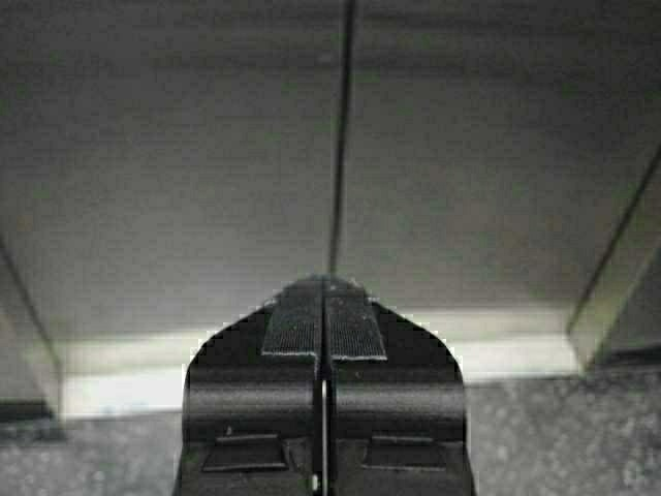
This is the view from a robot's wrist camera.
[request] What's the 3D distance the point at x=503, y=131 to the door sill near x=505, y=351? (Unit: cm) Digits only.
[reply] 56.7
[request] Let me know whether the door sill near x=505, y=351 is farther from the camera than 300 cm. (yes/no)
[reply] no
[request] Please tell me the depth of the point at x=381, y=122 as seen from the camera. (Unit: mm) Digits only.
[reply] 829
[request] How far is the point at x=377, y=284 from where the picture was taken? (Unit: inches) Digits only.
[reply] 43.3
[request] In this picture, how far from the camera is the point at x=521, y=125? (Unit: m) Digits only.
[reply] 0.852
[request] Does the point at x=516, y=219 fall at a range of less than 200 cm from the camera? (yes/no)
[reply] yes
